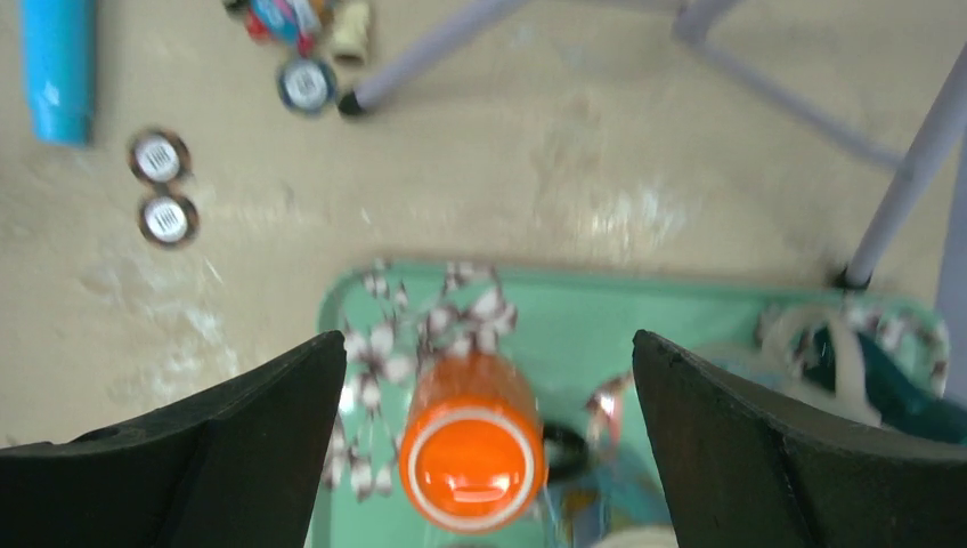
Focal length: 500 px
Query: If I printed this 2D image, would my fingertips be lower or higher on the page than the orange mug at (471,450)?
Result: Higher.
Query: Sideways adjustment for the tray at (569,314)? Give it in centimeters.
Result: right by 5.7
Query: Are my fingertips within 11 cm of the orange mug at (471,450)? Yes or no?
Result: No.
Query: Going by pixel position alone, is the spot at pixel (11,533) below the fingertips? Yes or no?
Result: Yes.
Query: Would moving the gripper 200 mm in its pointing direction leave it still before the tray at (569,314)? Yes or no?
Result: No.
